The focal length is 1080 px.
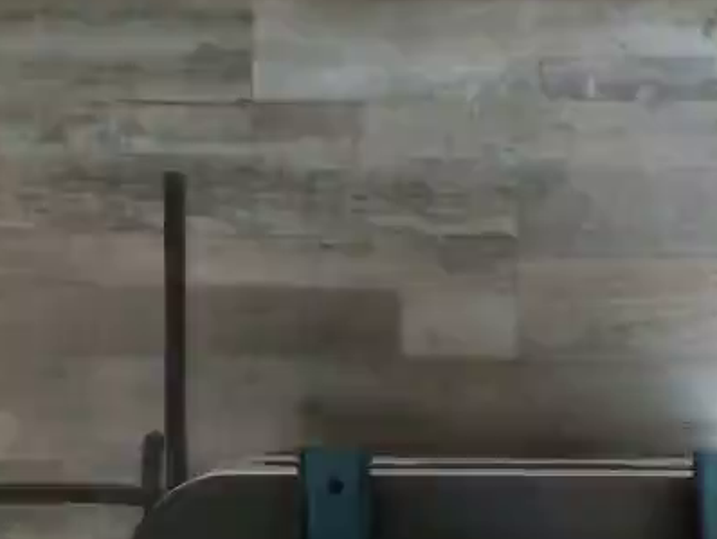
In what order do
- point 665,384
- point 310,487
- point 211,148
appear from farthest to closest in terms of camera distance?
point 211,148
point 665,384
point 310,487

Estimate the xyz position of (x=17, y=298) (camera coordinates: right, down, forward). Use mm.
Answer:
(-312, 27, 1034)

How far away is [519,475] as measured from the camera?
0.657 m

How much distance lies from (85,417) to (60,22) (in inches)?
14.30

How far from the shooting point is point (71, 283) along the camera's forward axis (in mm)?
1029

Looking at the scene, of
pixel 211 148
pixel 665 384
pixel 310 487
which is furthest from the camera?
pixel 211 148

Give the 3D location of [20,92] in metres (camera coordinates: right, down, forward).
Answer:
(-0.308, -0.161, 1.044)

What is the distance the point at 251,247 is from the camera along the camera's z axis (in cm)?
101.1

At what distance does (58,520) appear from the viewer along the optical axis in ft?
3.336

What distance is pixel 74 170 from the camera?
1.034 meters

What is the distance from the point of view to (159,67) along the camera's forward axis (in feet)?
3.380

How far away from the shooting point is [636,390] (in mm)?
961

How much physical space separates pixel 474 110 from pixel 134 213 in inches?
12.86

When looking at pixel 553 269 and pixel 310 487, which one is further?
pixel 553 269

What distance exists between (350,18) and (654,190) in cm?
32.0

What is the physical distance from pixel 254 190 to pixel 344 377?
0.191 m

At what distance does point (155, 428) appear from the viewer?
101.1 cm

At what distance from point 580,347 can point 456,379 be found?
4.61 inches

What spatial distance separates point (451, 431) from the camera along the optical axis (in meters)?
0.978

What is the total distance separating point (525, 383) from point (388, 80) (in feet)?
0.999

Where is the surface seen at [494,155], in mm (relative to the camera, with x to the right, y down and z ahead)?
(124, -104, 990)

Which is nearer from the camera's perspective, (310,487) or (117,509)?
(310,487)
